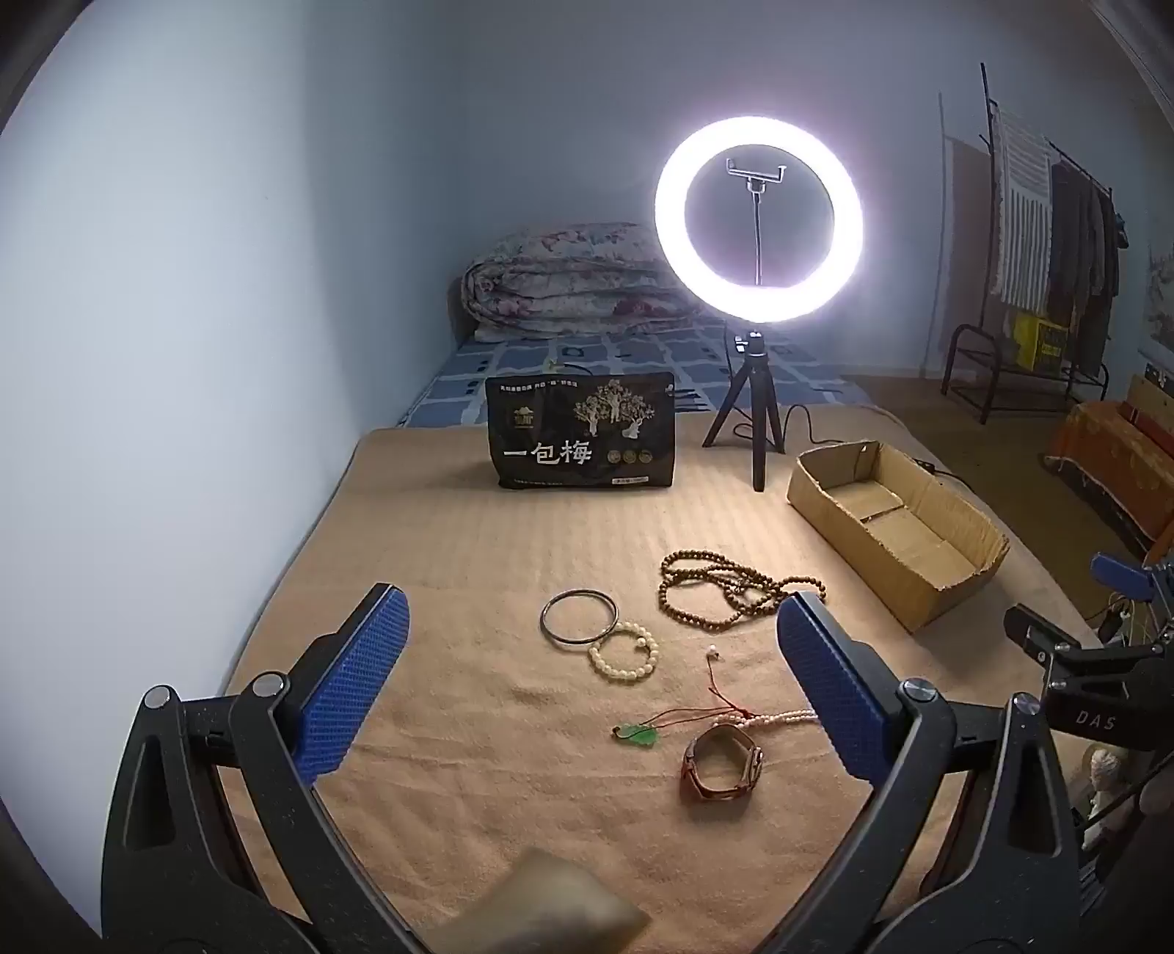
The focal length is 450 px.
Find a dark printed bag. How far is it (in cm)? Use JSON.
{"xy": [556, 428], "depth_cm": 56.6}
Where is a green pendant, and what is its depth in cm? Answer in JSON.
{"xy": [629, 733], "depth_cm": 29.8}
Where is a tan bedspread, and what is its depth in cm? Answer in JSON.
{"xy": [483, 753], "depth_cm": 28.4}
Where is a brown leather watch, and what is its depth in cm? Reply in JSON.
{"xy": [752, 770], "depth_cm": 25.0}
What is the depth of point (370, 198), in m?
0.67
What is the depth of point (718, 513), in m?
0.53
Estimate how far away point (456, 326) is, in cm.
127.2
